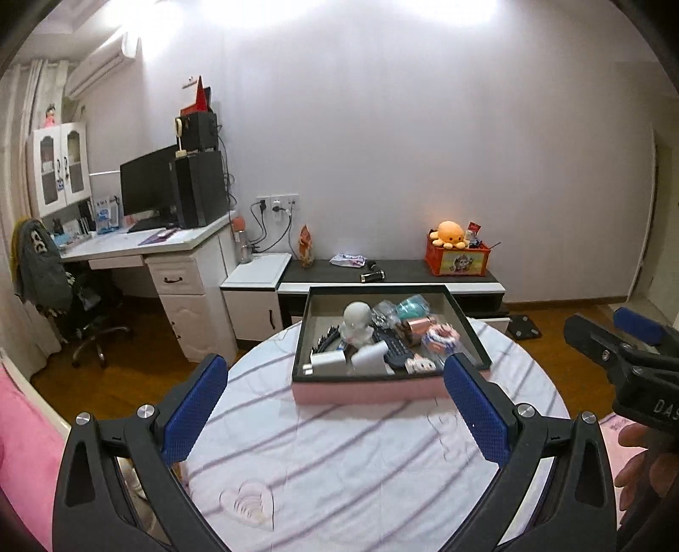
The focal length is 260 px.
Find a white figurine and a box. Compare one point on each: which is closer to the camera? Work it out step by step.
White figurine: at (354, 330), depth ~ 39.7 cm
Box: at (326, 303), depth ~ 52.3 cm
Comparison: 39.7 < 52.3
Answer: white figurine
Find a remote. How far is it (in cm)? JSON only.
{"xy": [399, 353], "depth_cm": 39.2}
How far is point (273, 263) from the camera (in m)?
1.439
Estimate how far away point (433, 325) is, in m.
0.394
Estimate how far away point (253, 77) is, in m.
1.076
